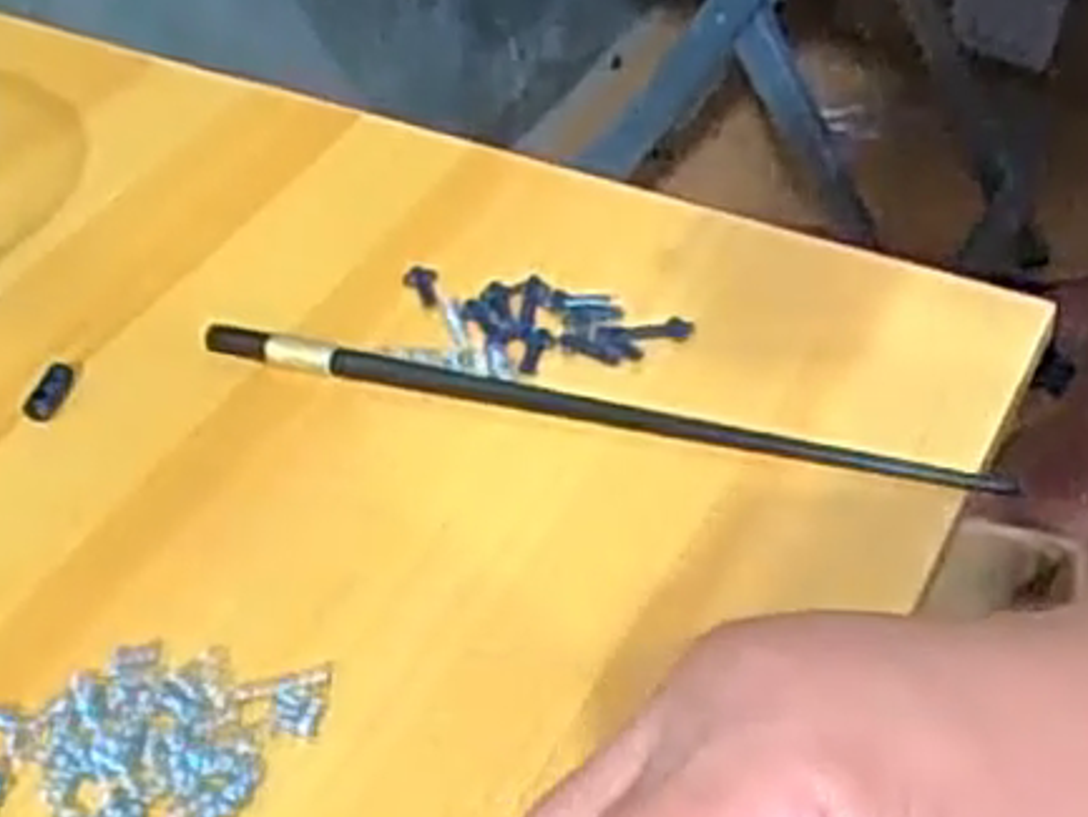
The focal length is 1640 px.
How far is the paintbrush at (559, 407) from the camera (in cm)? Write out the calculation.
Opposite edges: (204, 335), (1001, 484)
Physical span across the line of sight ≈ 22.9 cm
Apparent span = sqrt((1001 - 204)^2 + (484 - 335)^2) = 811 px
Distance from the camera = focal length * physical span / apparent span = 1640 * 22.9 / 811 = 46.3 cm
